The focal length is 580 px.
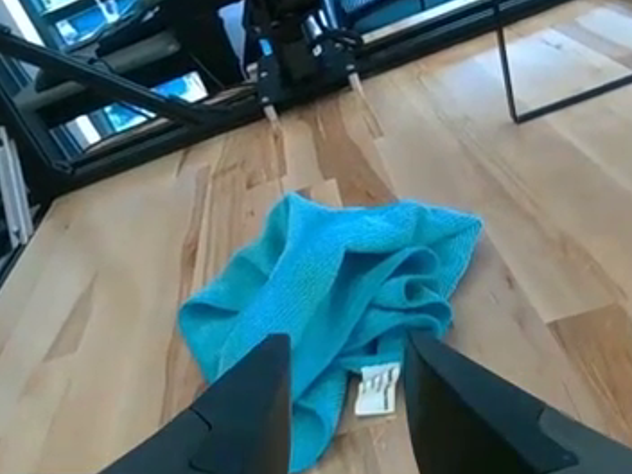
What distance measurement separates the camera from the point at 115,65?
1060 millimetres

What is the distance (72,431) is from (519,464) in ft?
1.194

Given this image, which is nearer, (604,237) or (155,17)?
(604,237)

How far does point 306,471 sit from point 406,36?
1.973 ft

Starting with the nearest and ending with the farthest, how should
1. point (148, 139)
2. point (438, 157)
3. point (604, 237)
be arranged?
point (604, 237)
point (438, 157)
point (148, 139)

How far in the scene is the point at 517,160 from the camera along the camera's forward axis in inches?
17.68

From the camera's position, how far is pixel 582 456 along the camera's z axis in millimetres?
63

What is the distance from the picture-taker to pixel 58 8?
10.613 ft

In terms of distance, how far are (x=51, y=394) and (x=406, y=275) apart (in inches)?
10.57

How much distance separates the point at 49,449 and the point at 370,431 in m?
0.211

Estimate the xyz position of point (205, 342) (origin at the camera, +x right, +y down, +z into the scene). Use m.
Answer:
(-0.073, 0.069, 0.380)

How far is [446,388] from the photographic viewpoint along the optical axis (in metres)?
0.082

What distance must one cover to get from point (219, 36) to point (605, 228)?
2.749 feet

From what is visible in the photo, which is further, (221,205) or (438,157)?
(221,205)

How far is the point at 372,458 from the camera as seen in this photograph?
0.907 feet

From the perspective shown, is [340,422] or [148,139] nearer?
[340,422]

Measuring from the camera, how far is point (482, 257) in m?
0.372

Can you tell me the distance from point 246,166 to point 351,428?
38.1 centimetres

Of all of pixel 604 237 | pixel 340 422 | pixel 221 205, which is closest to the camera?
pixel 340 422

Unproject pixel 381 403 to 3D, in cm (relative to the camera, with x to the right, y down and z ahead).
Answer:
(3.4, 8.5, 29.8)

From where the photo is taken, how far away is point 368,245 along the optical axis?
0.322 m

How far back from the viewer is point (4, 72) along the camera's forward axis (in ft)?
2.300

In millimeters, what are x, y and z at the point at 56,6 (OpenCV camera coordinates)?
(-1444, -1282, 3227)
